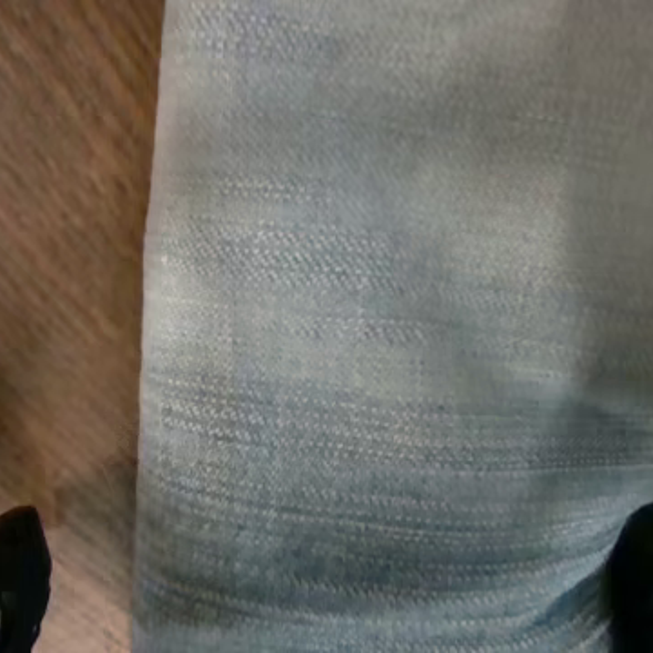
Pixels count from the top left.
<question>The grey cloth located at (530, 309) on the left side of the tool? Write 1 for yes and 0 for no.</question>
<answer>0</answer>
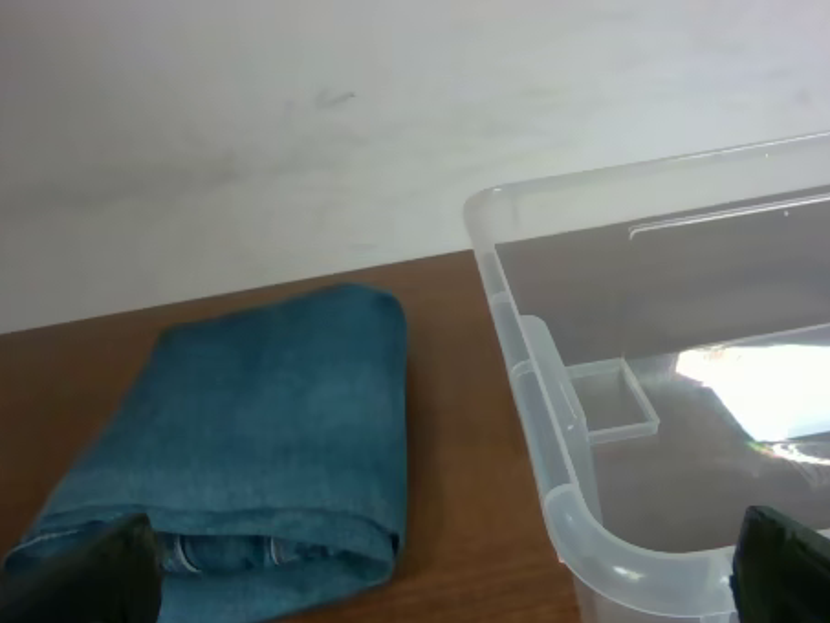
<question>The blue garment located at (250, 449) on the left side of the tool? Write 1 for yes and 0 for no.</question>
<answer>1</answer>
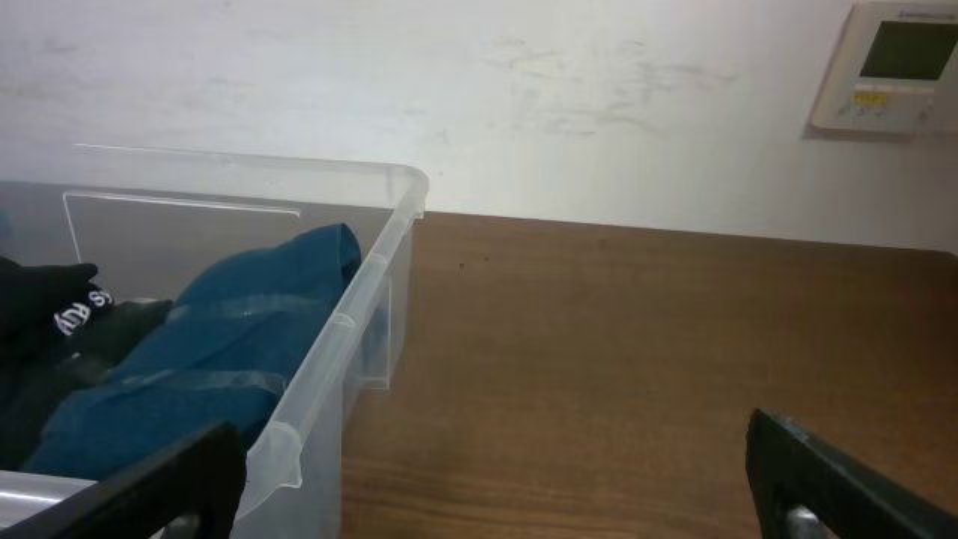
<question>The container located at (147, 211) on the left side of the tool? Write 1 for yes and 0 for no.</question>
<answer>1</answer>
